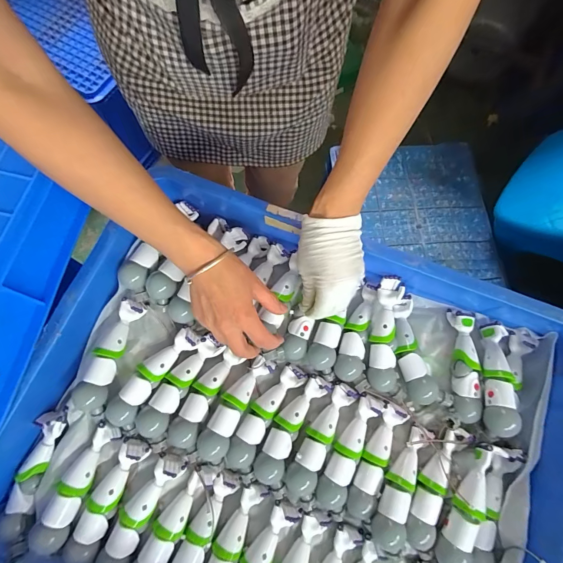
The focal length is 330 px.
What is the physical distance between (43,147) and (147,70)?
254 millimetres

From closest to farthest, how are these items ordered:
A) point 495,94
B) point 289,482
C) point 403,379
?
point 289,482
point 403,379
point 495,94

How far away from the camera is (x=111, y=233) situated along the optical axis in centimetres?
40.1

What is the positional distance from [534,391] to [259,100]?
546mm

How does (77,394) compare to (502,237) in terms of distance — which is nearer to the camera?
(77,394)

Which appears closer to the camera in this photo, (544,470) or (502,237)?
(544,470)

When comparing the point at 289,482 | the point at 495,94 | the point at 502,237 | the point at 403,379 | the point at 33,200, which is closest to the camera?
the point at 33,200

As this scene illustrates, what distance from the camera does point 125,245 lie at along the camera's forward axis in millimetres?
420

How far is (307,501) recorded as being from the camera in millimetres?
386

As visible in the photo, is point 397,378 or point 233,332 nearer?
point 233,332

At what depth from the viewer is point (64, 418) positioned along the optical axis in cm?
39.0

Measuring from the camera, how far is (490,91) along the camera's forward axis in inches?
51.30

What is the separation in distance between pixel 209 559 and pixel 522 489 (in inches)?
14.35

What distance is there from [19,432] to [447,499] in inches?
19.30

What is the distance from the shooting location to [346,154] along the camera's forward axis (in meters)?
0.317

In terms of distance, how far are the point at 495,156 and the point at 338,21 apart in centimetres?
122.3

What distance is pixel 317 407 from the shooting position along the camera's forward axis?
43.5cm

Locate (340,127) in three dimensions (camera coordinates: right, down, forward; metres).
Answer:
(0.160, -0.421, 0.909)

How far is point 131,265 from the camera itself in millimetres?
417

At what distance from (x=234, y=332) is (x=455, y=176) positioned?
2.832ft

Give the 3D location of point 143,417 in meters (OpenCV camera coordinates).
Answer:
(-0.161, 0.158, 0.388)

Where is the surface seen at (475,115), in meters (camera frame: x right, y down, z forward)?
(0.808, -0.691, 1.389)

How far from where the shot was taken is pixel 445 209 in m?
0.892
